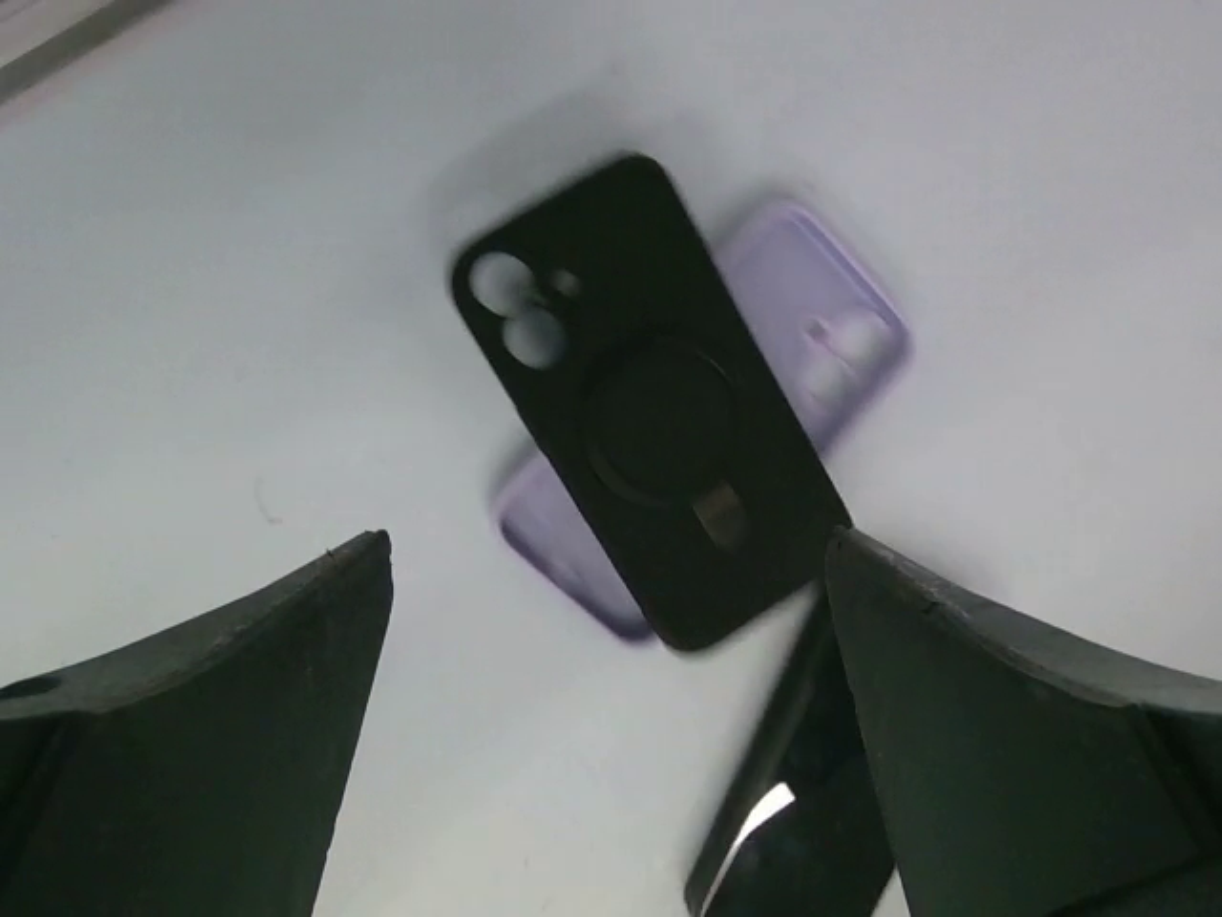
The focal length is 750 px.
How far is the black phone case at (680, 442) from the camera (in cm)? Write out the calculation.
Real size ≈ 14.7 cm
Edge pixels: (538, 203), (774, 600)
Size in pixels = √((774 − 538)² + (600 − 203)²) = 462 px
Depth = focal length × real size / size in pixels = 750 × 14.7 / 462 = 23.9 cm
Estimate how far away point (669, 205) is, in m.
0.23
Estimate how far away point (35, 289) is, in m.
0.22
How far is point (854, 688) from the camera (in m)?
0.13
